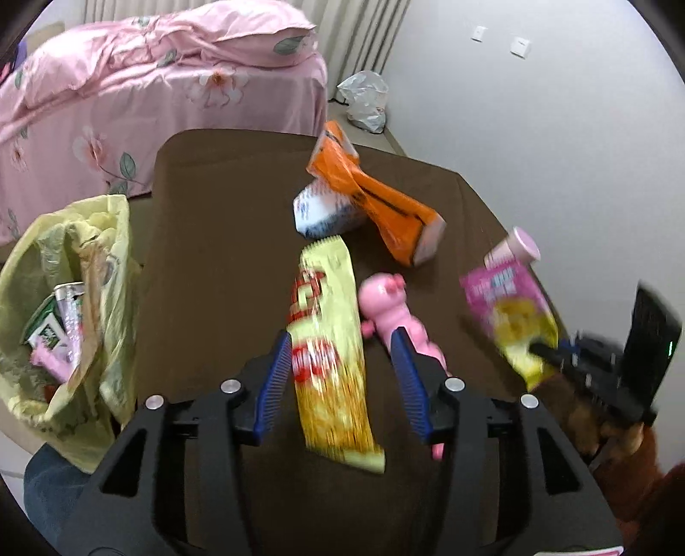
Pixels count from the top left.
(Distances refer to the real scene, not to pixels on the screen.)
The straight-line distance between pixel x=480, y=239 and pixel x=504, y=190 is 65.8cm.
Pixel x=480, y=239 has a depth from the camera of 35.4cm.
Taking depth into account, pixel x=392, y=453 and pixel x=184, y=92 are 53.3cm apart.
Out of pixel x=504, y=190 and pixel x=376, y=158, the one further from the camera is pixel x=504, y=190.
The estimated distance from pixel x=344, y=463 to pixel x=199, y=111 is 50.3cm.
